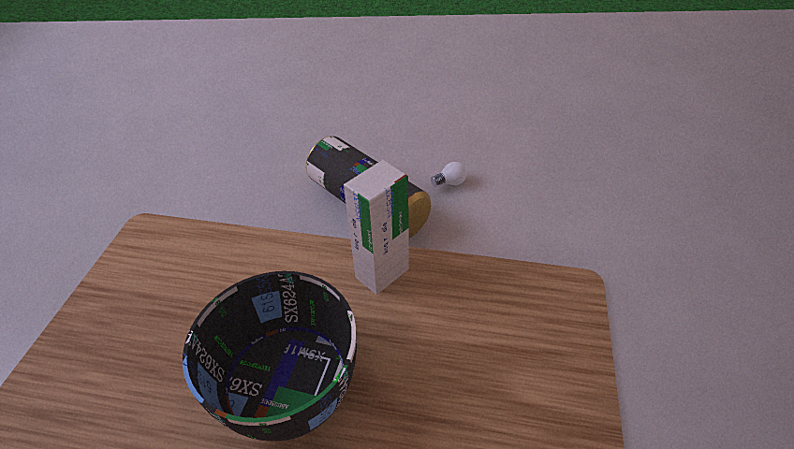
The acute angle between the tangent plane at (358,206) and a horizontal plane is 90 deg.
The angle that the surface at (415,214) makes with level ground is 90 deg.
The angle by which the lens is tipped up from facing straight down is 44 deg.
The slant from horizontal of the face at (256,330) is 71 deg.
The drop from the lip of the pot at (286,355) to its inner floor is 0.06 meters.
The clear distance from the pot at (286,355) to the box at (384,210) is 0.05 meters.
